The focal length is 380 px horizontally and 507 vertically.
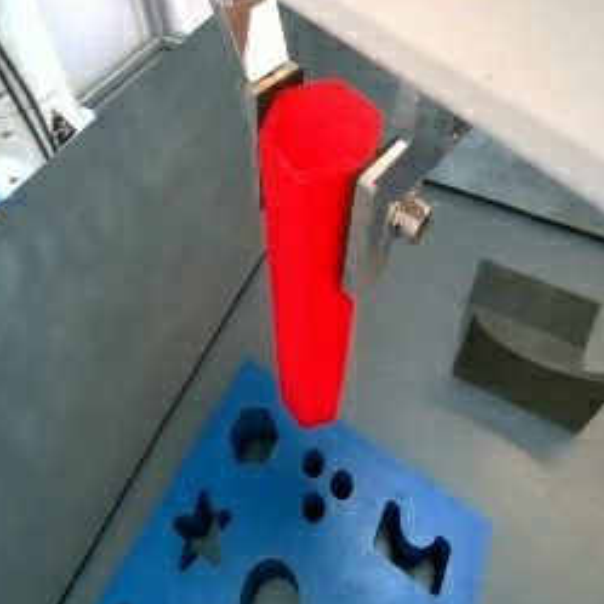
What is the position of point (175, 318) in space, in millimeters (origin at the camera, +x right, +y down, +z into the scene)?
(-136, 14, 405)

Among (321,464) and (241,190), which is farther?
(241,190)

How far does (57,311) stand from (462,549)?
36.4cm

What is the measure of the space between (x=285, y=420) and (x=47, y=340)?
0.704 ft

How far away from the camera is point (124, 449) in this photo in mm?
355

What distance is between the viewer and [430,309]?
17.65 inches

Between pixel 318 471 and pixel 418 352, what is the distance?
159 millimetres

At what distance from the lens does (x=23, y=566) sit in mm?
293

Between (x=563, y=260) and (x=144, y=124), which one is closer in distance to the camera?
(x=144, y=124)

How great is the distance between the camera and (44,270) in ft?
1.078

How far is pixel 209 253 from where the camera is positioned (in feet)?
1.448

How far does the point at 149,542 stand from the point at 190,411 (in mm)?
120

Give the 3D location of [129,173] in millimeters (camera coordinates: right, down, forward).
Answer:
(-180, -101, 391)

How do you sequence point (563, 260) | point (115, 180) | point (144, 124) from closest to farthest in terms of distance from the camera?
point (115, 180), point (144, 124), point (563, 260)

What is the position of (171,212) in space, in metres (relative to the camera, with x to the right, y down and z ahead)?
(-0.145, -0.074, 0.415)

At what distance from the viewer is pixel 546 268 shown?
47.3cm

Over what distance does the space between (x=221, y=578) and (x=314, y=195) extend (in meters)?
0.243

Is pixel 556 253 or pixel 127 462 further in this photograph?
pixel 556 253

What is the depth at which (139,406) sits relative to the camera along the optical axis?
0.369 m

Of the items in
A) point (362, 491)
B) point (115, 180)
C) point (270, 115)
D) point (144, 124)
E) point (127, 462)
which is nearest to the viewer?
point (270, 115)

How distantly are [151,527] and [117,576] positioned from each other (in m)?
0.033

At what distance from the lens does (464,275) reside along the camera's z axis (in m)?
0.473

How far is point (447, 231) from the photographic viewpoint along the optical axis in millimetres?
510
